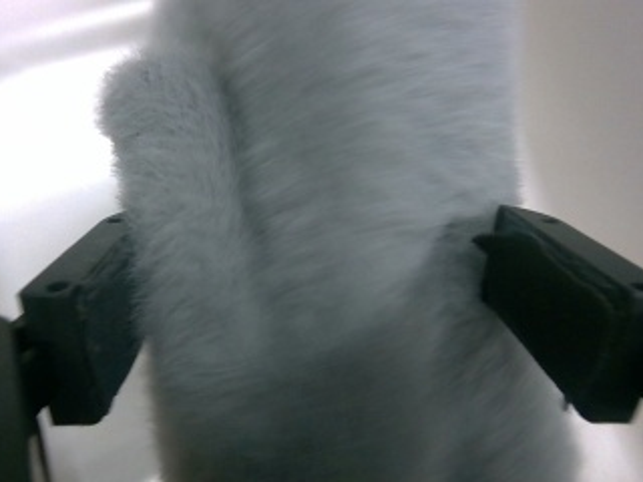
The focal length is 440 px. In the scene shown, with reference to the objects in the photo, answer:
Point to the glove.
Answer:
(324, 262)

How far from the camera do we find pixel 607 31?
0.190 meters

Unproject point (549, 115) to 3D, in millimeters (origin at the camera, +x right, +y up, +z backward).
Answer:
(91, 50, -179)

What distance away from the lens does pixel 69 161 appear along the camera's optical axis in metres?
0.134

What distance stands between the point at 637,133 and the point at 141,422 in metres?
0.220

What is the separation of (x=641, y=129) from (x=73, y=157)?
0.220m

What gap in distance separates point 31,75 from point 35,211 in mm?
45

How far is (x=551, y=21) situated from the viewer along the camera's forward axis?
18.4 centimetres

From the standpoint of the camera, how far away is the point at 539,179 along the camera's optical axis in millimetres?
175

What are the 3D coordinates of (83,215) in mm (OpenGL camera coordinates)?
(-75, 8, -132)

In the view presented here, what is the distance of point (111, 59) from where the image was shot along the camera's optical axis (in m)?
0.140

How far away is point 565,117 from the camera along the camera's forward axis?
0.180 meters

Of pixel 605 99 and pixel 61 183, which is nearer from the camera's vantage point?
pixel 61 183

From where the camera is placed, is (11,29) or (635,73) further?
(635,73)

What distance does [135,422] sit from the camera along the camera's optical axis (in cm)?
13.2

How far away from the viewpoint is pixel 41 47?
0.135m

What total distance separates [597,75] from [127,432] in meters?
0.223
